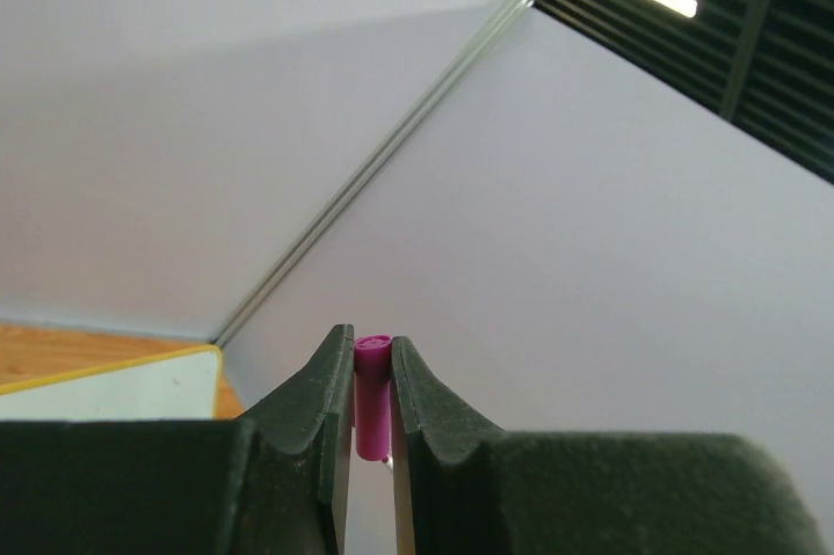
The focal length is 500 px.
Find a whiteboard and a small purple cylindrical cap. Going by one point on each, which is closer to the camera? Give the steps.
Whiteboard: pixel (159, 387), depth ≈ 50.7 cm
Small purple cylindrical cap: pixel (371, 347), depth ≈ 14.4 cm
Compare the depths: 14.4 < 50.7
Answer: small purple cylindrical cap
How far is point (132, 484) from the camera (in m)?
0.032
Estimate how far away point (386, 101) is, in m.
0.941
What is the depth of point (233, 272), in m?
1.004
